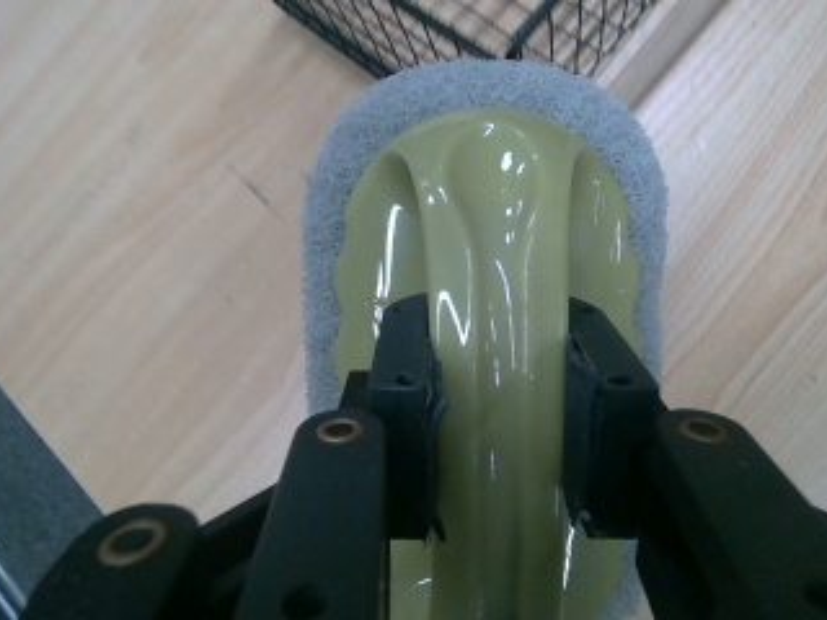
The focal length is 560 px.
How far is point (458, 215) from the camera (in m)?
0.089
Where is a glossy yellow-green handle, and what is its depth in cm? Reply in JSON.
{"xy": [487, 215], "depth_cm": 8.8}
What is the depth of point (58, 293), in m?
0.269
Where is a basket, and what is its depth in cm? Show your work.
Position in the image: (396, 34)
Endpoints: (321, 38), (624, 38)
Apparent span = 624 - 321 = 303 px
Physical span ≈ 13.3 cm
Depth = focal length × physical span / apparent span = 560 × 13.3 / 303 = 24.6 cm
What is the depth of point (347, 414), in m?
0.075
